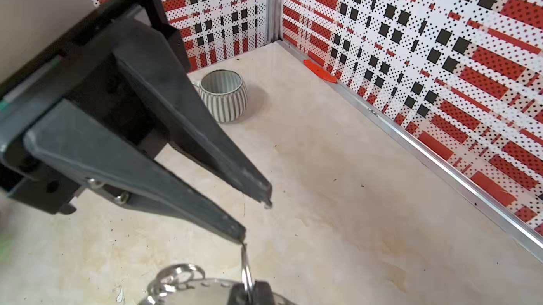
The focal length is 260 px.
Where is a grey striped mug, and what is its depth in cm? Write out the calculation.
Pixel: (217, 80)
Edges: (212, 71), (238, 117)
Size in pixels = √((238 − 212)² + (117 − 71)²) = 53 px
Physical size ≈ 11.0 cm
Depth = focal length × physical size / size in pixels = 260 × 11.0 / 53 = 54.0 cm
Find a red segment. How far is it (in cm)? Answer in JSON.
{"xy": [523, 11], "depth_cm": 34.5}
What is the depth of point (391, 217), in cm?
42.5
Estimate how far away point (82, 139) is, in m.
0.092
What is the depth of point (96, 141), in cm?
9.3
